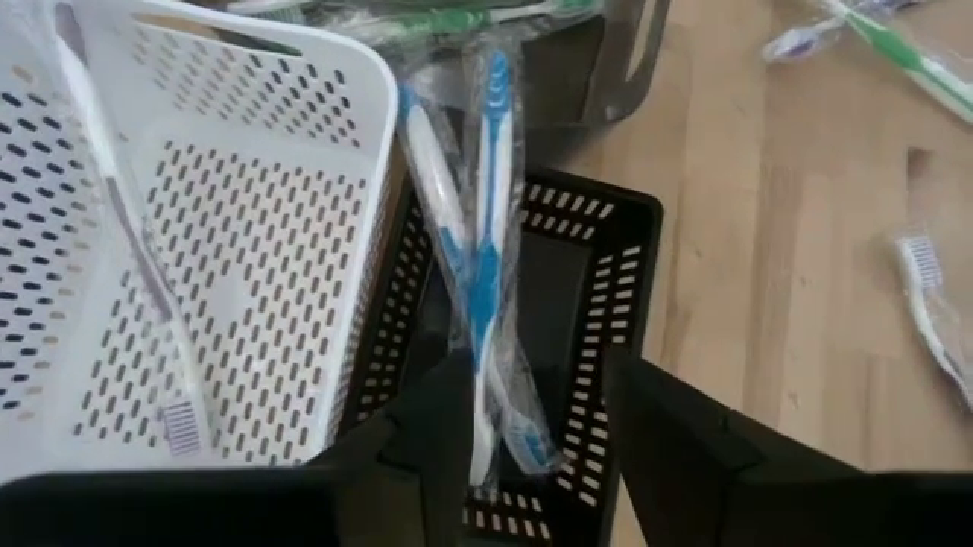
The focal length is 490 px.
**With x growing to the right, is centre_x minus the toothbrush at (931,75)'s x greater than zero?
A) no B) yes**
A) no

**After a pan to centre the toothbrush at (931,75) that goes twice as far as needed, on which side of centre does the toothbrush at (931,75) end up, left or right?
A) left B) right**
A) left

